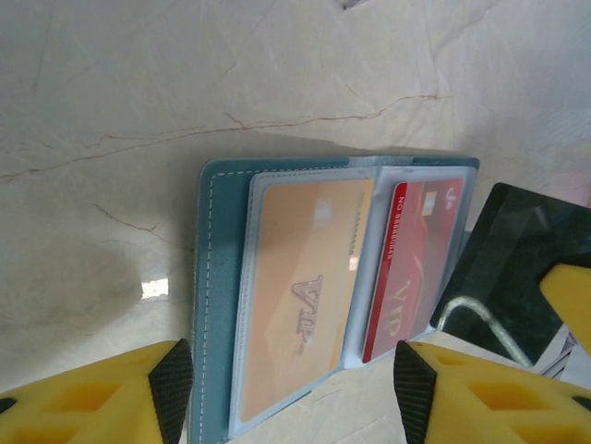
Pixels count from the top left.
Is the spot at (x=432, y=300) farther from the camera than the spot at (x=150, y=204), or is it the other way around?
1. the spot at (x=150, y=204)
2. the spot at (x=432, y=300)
2. the spot at (x=432, y=300)
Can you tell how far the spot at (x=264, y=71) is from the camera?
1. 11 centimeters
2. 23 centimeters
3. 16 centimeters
1. 11 centimeters
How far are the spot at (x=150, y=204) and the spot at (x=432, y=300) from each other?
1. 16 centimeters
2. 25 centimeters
1. 16 centimeters
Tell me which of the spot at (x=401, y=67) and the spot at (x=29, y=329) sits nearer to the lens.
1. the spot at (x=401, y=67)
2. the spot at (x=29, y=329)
2. the spot at (x=29, y=329)
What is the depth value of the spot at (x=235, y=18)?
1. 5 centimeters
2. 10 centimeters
2. 10 centimeters
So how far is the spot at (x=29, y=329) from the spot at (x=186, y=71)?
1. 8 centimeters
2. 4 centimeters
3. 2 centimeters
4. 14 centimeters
1. 8 centimeters
